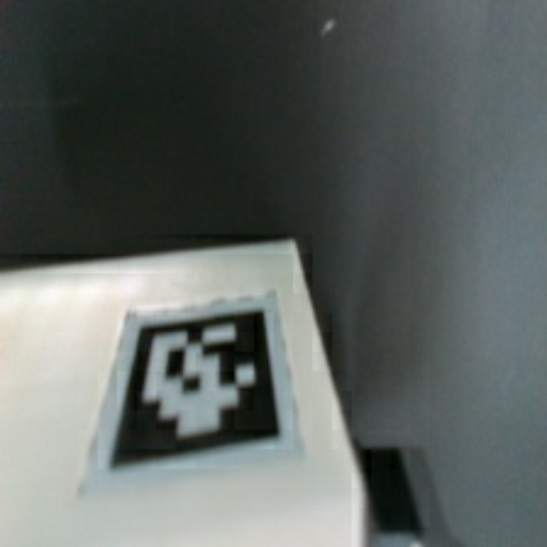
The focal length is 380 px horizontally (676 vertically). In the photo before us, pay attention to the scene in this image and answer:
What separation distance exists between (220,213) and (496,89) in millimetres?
59

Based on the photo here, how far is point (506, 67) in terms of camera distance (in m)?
0.080

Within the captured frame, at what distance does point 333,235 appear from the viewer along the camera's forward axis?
8.3 centimetres

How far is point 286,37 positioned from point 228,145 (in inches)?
0.63

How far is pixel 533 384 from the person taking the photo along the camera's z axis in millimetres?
98

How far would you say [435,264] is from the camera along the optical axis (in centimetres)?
8.7

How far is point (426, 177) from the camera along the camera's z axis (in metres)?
0.083

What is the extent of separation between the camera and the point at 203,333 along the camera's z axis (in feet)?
0.209

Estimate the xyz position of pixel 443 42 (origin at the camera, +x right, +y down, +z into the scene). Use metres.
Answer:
(0.033, -0.025, 0.077)

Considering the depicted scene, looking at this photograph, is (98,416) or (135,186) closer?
(98,416)

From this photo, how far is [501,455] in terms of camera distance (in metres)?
0.102

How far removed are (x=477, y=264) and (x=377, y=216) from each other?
0.026 metres

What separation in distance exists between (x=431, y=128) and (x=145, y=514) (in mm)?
68

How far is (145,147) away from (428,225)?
60 millimetres

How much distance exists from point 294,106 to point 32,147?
1.93 inches

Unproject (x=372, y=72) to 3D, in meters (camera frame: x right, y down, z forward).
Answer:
(0.019, -0.022, 0.076)

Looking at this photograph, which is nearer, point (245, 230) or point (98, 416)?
point (98, 416)

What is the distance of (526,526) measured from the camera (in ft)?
0.356

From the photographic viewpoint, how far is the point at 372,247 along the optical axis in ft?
0.277

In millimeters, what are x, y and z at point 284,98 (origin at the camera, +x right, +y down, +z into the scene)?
(1, -19, 75)
